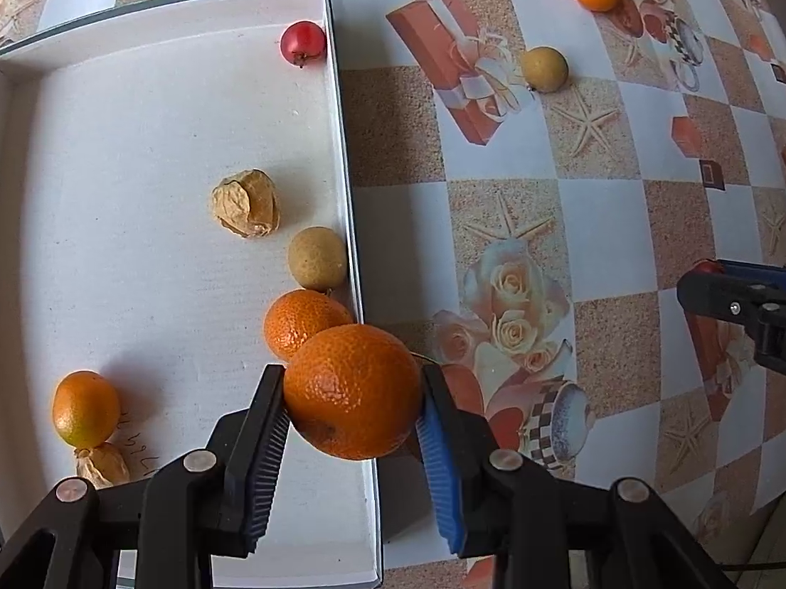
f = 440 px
Query: What's the minimum gripper opening that fits around the orange seen at (351,385)?
1: 1.9 centimetres 2: 1.0 centimetres 3: 6.2 centimetres 4: 3.4 centimetres
Result: 4
Query: Between the white tray and the orange seen at (351,385), which is further from where the shot was taken?
1: the orange 2: the white tray
Result: 2
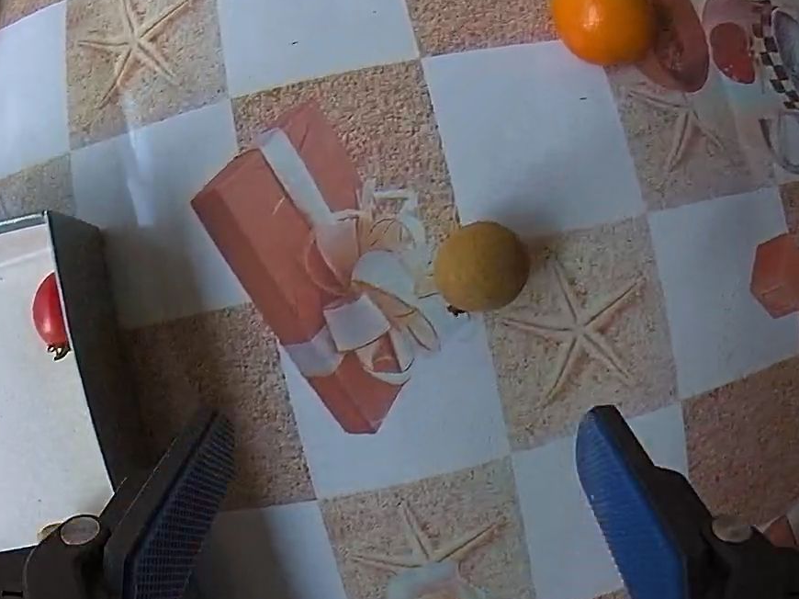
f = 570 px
Query: What's the minimum gripper opening that fits around the tan fruit seen at (481,266)?
1: 3.8 centimetres 2: 2.7 centimetres 3: 5.3 centimetres 4: 7.4 centimetres
Result: 2
